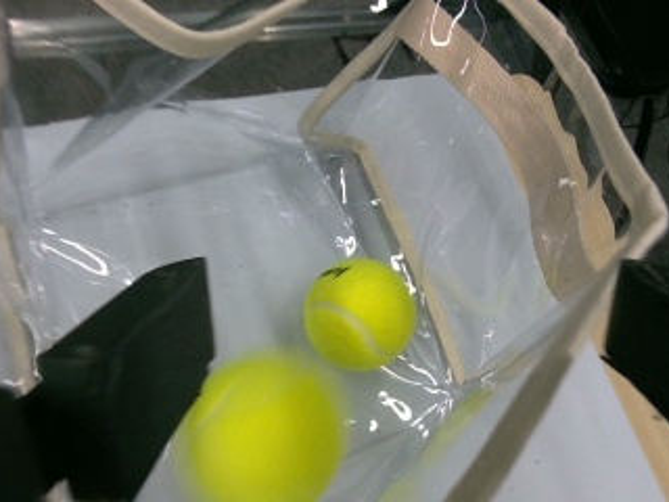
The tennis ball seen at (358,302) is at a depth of 25 centimeters.
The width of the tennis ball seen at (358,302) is 6 centimeters.
